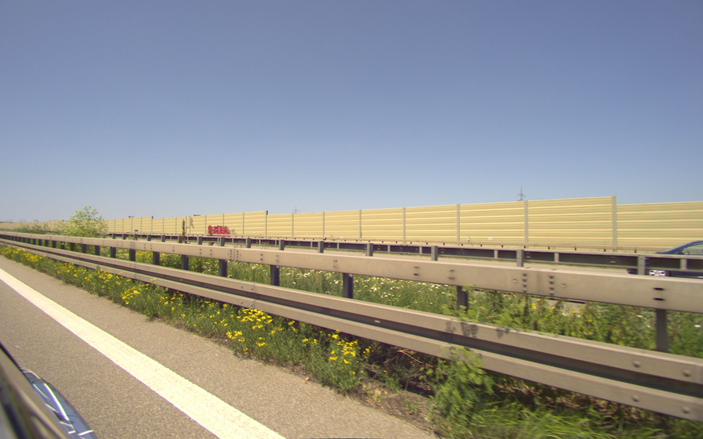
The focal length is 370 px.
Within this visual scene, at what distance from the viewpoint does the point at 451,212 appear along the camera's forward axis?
2919 cm

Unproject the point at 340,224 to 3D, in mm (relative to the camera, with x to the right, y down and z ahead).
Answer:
(-538, 591, 36907)

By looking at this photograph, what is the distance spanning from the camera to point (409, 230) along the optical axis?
31.6 metres

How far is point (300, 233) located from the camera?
4086 cm

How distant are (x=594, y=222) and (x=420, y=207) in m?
12.3

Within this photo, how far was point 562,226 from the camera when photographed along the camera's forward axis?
78.8ft

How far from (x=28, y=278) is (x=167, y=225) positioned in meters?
57.3

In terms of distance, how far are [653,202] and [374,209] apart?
65.4 feet

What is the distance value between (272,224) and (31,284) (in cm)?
3477

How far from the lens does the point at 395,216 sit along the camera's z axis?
107 feet

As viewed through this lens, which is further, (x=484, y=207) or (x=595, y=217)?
(x=484, y=207)

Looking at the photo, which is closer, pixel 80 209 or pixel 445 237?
pixel 80 209

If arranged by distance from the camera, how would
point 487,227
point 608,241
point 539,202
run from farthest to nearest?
point 487,227 → point 539,202 → point 608,241

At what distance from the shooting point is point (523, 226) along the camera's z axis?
84.0ft

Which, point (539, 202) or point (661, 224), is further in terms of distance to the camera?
point (539, 202)

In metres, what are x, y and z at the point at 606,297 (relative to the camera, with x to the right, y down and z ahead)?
(1.67, 0.50, 2.35)

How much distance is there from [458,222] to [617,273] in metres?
27.4

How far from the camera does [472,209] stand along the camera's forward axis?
28024mm

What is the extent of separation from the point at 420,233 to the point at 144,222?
59800 mm

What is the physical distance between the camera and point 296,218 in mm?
41391

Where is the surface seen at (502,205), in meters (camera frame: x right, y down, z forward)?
(11.37, -0.88, 26.55)

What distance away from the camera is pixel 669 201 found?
20.6 m

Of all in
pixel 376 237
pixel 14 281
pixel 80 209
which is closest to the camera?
pixel 14 281
